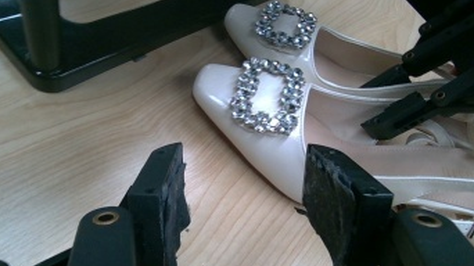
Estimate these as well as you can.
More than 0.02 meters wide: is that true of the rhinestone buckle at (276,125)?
Yes

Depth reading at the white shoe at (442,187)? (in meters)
0.187 meters

